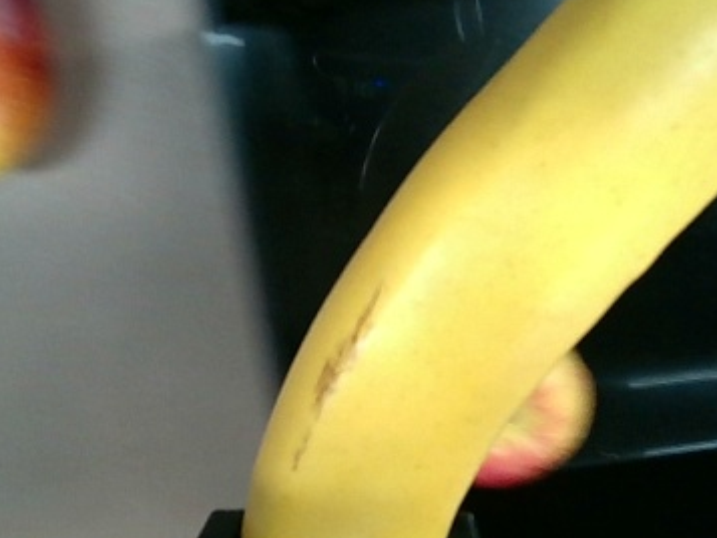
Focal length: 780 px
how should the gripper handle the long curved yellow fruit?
hold it gently around the middle and don't squeeze hard, since it bruises easily.
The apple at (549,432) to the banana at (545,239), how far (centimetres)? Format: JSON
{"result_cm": 19.2}
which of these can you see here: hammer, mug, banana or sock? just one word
banana
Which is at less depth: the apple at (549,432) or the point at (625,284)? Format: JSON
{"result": "point at (625,284)"}
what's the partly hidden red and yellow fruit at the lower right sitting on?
it's on a shiny black surface.
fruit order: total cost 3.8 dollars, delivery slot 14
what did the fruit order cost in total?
3.8 dollars
